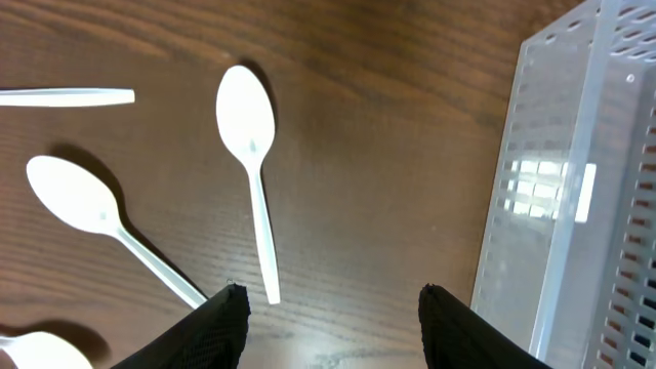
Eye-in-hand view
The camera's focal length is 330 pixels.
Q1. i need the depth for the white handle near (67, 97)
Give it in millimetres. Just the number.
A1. 222

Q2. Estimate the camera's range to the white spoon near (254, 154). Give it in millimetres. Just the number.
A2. 232

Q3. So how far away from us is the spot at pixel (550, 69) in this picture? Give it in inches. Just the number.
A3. 7.8

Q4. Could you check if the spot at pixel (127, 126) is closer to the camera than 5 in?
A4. no

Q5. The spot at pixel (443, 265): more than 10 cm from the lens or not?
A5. yes

